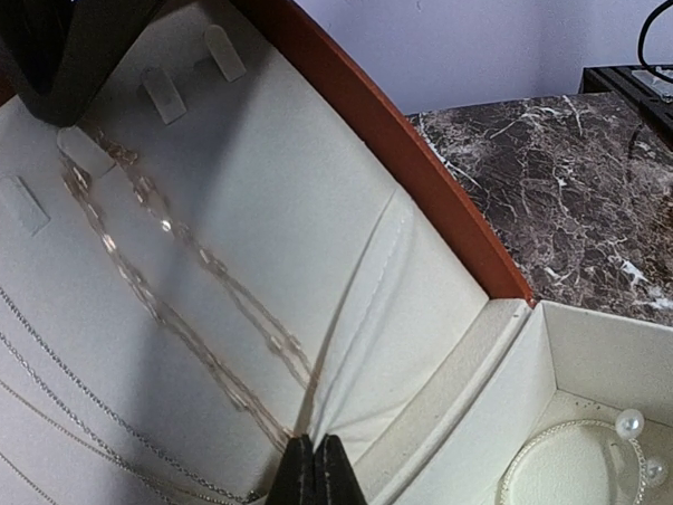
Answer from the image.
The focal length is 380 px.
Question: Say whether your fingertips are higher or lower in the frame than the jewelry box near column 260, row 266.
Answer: Lower.

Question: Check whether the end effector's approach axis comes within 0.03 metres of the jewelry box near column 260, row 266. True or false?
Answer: False.

